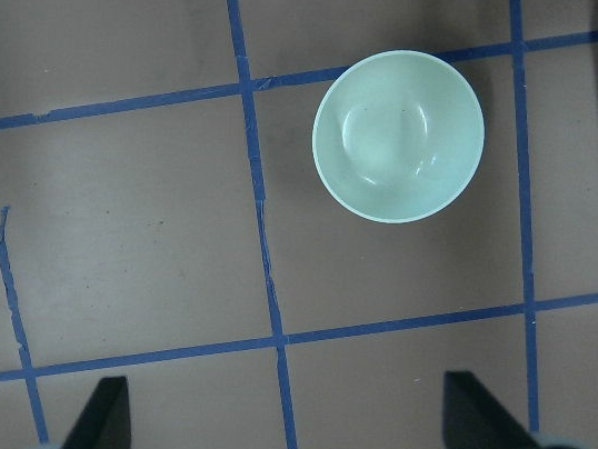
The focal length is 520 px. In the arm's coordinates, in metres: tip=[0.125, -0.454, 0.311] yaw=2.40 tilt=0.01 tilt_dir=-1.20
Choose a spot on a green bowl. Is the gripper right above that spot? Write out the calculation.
Green bowl: at (399, 123)
Spot straight below the gripper: (262, 225)
Gap right in the picture ≈ 0.123 m
Gap up in the picture ≈ 0.089 m
Picture right, in the arm's axes = (cos(yaw), sin(yaw)) = (cos(2.40), sin(2.40)) = (-0.737, 0.675)
Picture up, in the arm's axes = (-sin(yaw), cos(yaw)) = (-0.675, -0.737)
Move = gap right × picture right + gap up × picture up = 0.123 × (-0.737, 0.675) + 0.089 × (-0.675, -0.737) = (-0.151, 0.017) m
Goal = tip + move = (0.125, -0.454) + (-0.151, 0.017) = (-0.026, -0.437) m
Distance to move = √((-0.151)² + 0.017²) = 0.152 m
Lined up (within 0.02 m)? 0.152 ≥ 0.02, so no
